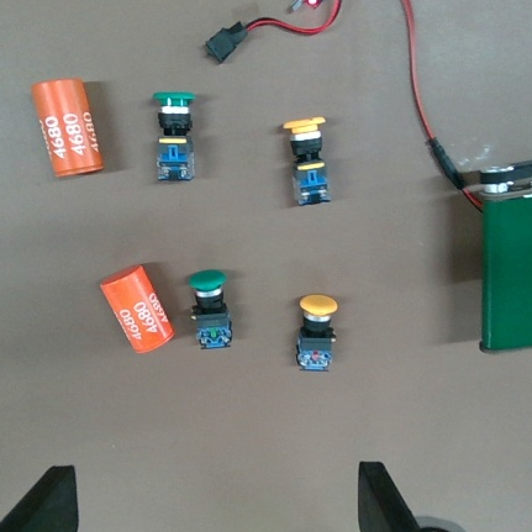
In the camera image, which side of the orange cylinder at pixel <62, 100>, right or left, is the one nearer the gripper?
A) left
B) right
B)
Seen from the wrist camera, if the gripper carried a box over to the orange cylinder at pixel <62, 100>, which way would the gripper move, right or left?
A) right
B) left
B)
